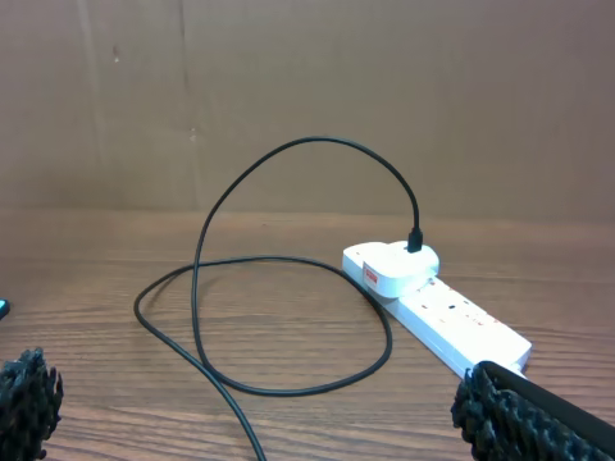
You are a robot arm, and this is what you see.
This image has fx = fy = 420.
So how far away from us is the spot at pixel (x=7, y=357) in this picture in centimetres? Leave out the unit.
33.7
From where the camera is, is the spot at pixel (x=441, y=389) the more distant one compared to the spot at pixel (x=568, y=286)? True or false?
False
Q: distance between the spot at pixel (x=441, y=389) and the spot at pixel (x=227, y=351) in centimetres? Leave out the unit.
17.6
